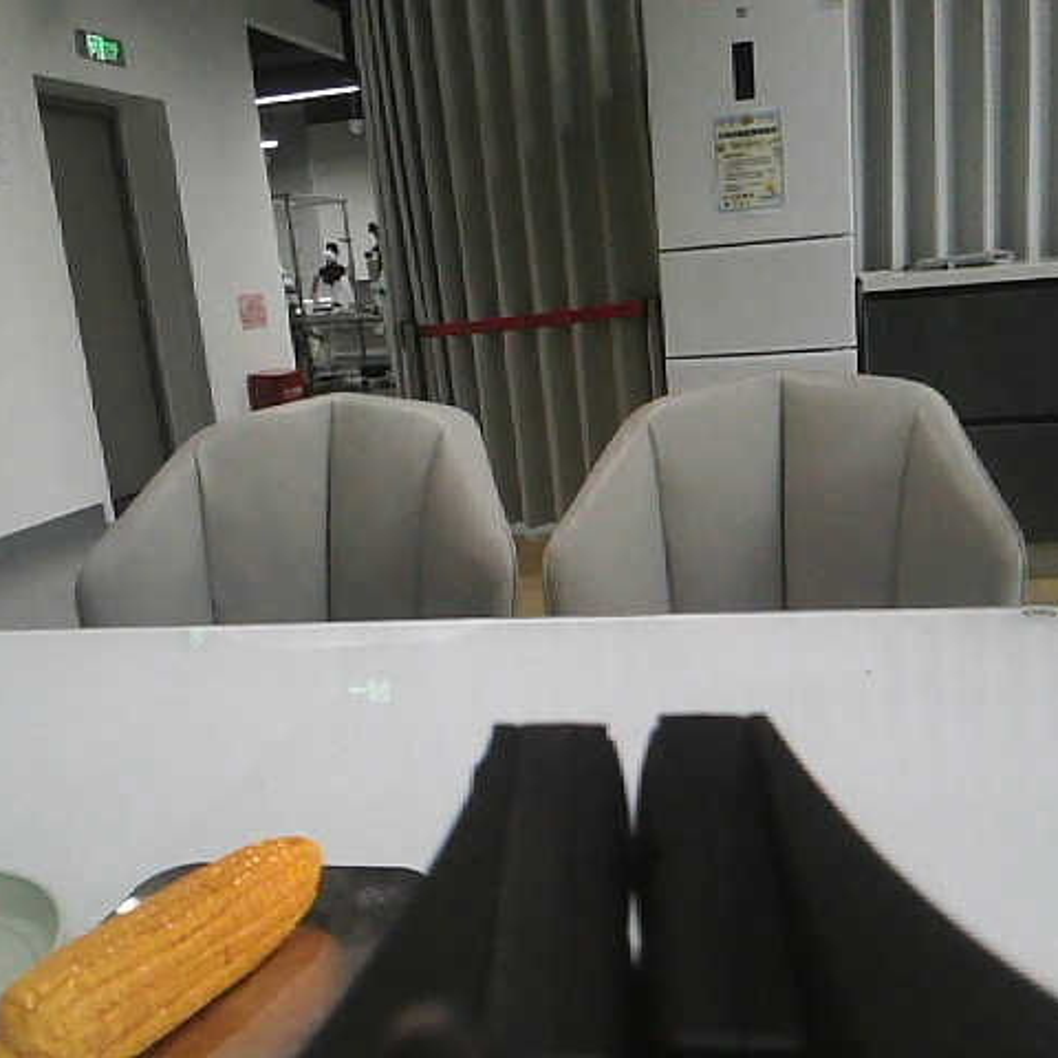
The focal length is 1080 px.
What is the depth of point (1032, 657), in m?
0.76
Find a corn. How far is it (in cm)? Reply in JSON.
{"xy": [115, 990], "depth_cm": 36.7}
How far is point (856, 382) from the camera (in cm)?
120.2
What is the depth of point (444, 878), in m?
0.09
